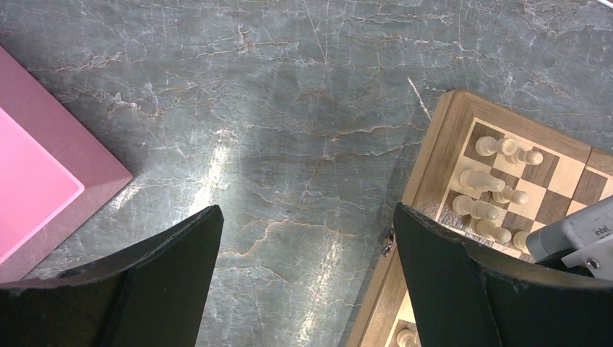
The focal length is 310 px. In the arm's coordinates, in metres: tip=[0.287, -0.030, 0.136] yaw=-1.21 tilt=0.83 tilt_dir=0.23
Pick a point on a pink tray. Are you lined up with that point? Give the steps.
Pink tray: pixel (82, 181)
Spot straight below the gripper: (288, 187)
Gap right in the image ≈ -0.127 m
Gap up in the image ≈ 0.014 m
Image right, in the arm's axes = (cos(yaw), sin(yaw)) = (cos(-1.21), sin(-1.21)) = (0.353, -0.936)
Image up, in the arm's axes = (-sin(yaw), cos(yaw)) = (0.936, 0.353)
Move = gap right × image right + gap up × image up = -0.127 × (0.353, -0.936) + 0.014 × (0.936, 0.353) = (-0.032, 0.124) m
New position = tip + move = (0.287, -0.030) + (-0.032, 0.124) = (0.255, 0.094) m
Distance to move = √((-0.032)² + 0.124²) = 0.128 m
Lined up (within 0.02 m)? 0.128 ≥ 0.02, so no
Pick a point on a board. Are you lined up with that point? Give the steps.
Board: pixel (567, 183)
Spot straight below the gripper: (288, 187)
Gap right in the image ≈ 0.252 m
Gap up in the image ≈ 0.002 m
Image right, in the arm's axes = (cos(yaw), sin(yaw)) = (cos(-1.21), sin(-1.21)) = (0.353, -0.936)
Image up, in the arm's axes = (-sin(yaw), cos(yaw)) = (0.936, 0.353)
Move = gap right × image right + gap up × image up = 0.252 × (0.353, -0.936) + 0.002 × (0.936, 0.353) = (0.091, -0.235) m
New position = tip + move = (0.287, -0.030) + (0.091, -0.235) = (0.378, -0.265) m
Distance to move = √(0.091² + (-0.235)²) = 0.252 m
Lined up (within 0.02 m)? 0.252 ≥ 0.02, so no
